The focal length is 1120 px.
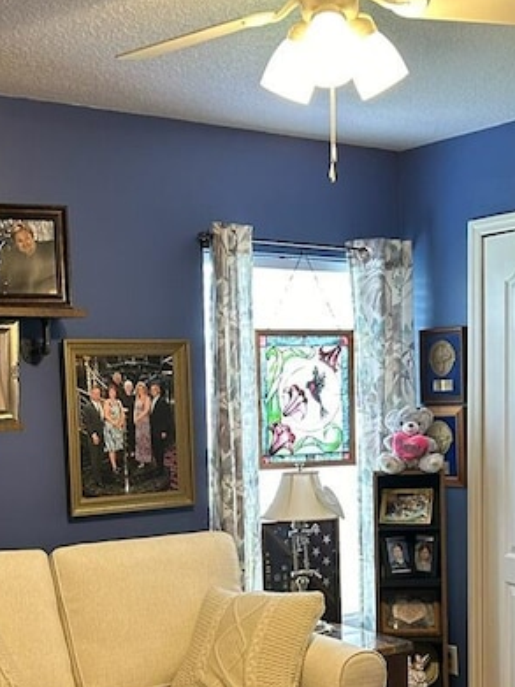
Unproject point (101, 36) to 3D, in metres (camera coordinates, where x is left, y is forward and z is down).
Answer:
(0.45, 3.40, -0.88)

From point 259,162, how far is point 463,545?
183cm

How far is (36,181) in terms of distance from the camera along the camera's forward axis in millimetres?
4129

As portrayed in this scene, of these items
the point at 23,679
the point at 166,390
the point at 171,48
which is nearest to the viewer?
the point at 171,48

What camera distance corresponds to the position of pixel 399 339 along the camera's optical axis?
4994 mm

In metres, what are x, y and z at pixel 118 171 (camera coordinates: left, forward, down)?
(0.52, 4.33, -0.64)

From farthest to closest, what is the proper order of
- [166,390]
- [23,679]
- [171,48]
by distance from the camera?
[166,390] > [23,679] > [171,48]

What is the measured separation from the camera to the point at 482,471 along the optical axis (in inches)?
185

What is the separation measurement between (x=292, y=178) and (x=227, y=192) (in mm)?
347

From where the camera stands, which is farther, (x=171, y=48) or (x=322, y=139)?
(x=322, y=139)

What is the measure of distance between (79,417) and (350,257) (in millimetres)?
1485

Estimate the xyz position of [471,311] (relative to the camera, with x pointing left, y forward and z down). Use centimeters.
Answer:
(-91, 480, -13)

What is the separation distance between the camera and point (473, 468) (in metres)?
4.72

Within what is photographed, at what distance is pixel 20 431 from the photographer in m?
3.99

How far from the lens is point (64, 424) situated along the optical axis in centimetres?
413

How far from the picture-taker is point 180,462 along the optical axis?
4.40 metres

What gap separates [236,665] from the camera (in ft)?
12.0

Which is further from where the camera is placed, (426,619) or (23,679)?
(426,619)

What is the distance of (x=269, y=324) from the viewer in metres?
4.81

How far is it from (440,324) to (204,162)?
1.26 m

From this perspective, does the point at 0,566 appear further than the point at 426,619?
No

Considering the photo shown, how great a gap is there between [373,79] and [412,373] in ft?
8.52

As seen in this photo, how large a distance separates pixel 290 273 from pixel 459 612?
1.65 m
